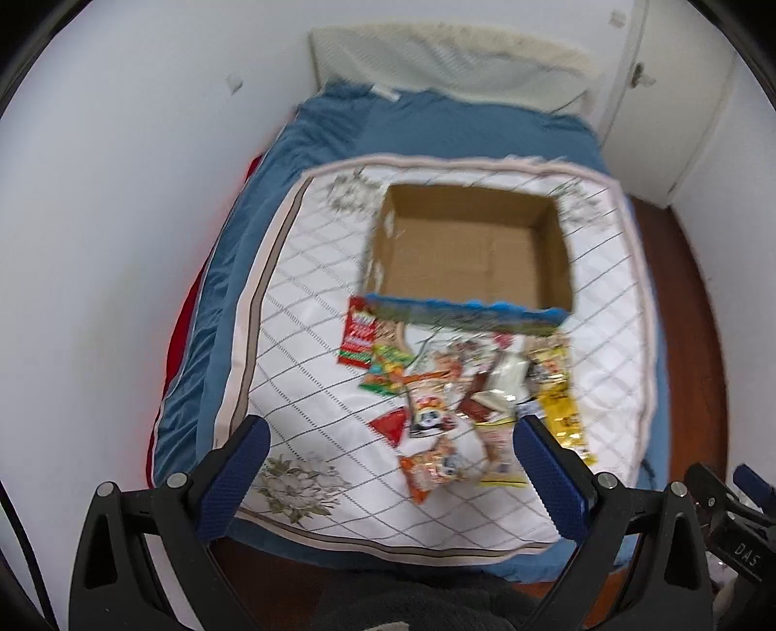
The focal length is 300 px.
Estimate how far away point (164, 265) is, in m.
0.68
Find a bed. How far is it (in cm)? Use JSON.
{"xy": [416, 126], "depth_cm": 110.6}
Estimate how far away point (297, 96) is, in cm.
110.9
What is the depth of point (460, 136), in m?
1.07
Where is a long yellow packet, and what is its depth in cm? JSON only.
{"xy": [562, 403], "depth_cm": 44.5}
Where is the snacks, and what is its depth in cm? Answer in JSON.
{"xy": [429, 406], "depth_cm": 48.1}
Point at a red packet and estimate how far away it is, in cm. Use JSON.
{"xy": [357, 338], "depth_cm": 52.5}
